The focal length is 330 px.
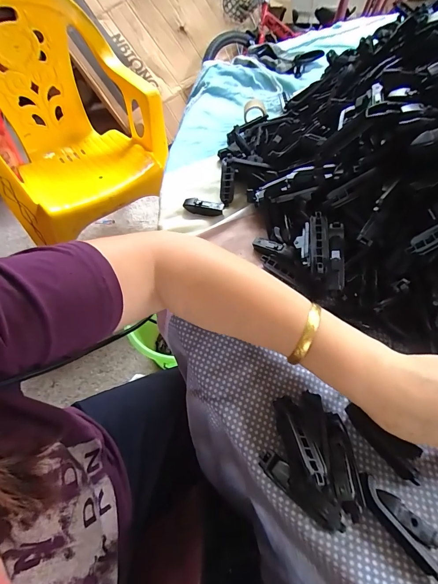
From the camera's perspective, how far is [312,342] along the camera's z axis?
25.1 cm

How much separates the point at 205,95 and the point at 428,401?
0.588m

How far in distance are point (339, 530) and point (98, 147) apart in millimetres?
1376

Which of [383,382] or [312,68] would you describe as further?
[312,68]

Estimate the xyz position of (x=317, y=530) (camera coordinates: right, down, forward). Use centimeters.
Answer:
(7.4, 18.0, 24.6)

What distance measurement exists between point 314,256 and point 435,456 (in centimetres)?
20.3

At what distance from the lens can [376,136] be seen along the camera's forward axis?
32.2cm

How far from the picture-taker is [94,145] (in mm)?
1268

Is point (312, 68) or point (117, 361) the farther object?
point (117, 361)

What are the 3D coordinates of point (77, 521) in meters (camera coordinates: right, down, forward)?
(-0.123, 0.200, 0.283)

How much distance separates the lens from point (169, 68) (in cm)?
187.9

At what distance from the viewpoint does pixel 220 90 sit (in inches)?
23.19

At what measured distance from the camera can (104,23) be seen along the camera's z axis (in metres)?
1.868

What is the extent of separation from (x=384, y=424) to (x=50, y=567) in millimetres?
277

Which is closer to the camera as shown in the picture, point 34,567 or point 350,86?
point 34,567

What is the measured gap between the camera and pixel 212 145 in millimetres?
502

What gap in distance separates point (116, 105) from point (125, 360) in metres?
1.493

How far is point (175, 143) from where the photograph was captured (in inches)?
20.62

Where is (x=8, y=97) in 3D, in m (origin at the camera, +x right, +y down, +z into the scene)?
(-0.748, -0.693, 1.159)

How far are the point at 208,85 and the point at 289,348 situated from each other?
1.799 feet

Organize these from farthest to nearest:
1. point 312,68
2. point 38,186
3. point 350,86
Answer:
point 38,186 → point 312,68 → point 350,86

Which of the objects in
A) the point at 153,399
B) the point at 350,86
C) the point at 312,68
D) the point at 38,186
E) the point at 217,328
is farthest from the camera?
the point at 38,186

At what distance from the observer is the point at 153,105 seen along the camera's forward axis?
1101 millimetres
